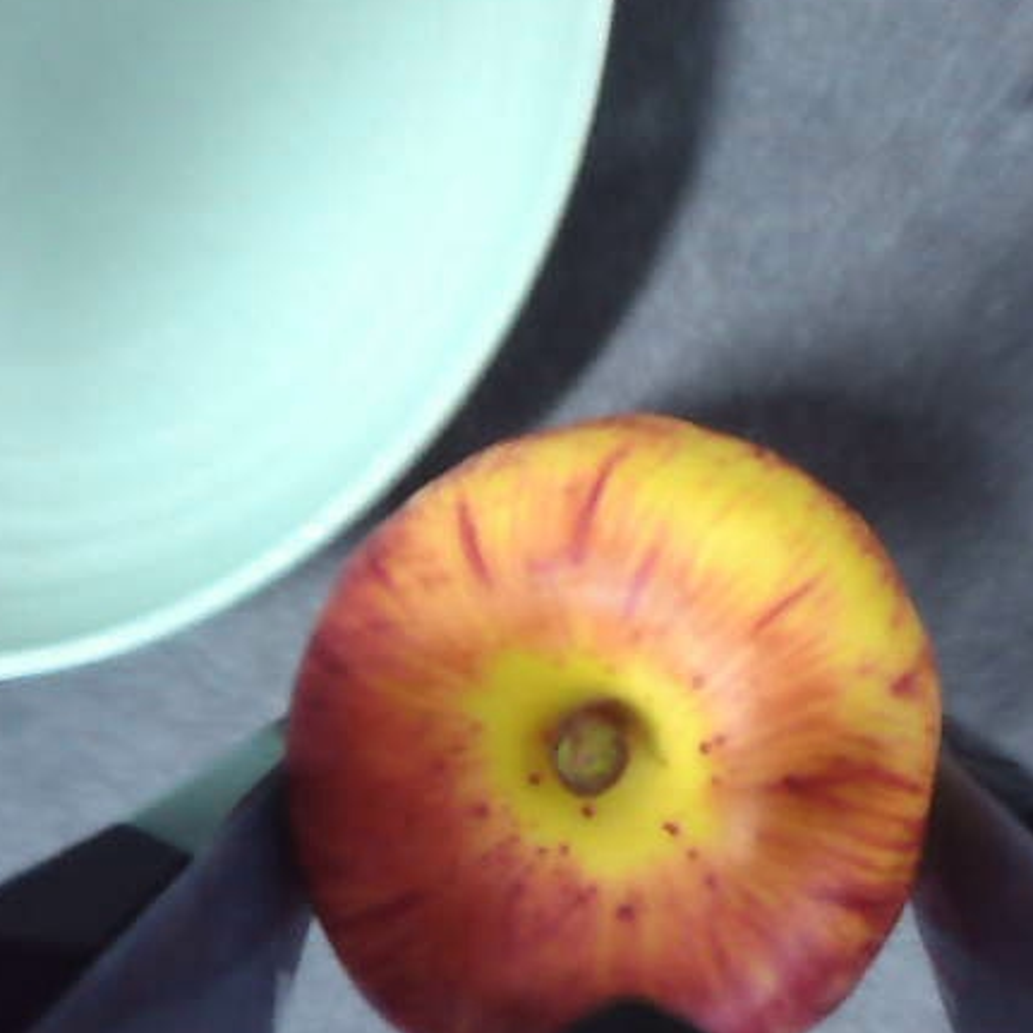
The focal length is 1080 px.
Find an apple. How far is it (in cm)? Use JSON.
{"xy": [614, 722], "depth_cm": 10.3}
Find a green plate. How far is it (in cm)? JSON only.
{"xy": [195, 219], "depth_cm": 17.1}
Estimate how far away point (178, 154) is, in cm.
17.1
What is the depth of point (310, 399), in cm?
16.5
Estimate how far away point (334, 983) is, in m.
0.177
